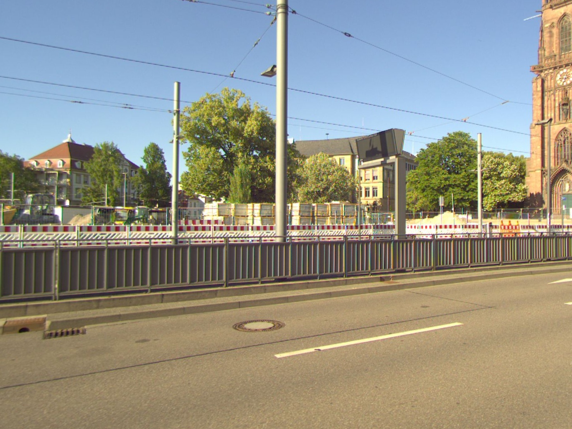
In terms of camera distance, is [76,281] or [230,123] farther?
[230,123]

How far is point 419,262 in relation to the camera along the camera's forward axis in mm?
10537

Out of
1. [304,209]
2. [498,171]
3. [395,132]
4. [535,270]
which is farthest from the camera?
[498,171]

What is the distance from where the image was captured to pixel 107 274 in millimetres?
7274

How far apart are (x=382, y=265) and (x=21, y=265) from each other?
732 cm

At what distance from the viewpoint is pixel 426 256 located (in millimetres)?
10681

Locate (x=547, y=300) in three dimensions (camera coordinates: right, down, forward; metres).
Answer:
(4.92, 1.55, 7.48)

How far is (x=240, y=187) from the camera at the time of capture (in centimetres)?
5080

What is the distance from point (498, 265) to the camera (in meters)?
11.8

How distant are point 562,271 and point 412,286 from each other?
18.3 feet

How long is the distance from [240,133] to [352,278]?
54835 millimetres

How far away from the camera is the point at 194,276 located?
7.97 m

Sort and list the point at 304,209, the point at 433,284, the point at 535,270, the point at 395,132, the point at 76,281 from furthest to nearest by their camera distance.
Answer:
the point at 304,209 > the point at 535,270 > the point at 395,132 > the point at 433,284 > the point at 76,281

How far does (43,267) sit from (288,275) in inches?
175

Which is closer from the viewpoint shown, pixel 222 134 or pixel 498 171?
pixel 222 134

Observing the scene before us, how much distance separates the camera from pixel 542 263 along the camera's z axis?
12628mm

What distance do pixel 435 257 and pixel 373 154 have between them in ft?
10.3

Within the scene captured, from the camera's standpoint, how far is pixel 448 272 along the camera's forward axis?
1083cm

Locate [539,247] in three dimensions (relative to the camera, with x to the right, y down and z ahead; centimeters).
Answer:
(833, 103, 1304)

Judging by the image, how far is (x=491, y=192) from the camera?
76428 mm

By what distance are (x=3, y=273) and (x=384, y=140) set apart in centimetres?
850

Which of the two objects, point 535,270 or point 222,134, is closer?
point 535,270

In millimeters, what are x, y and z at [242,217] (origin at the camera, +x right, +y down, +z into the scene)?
(-2947, 203, 28060)
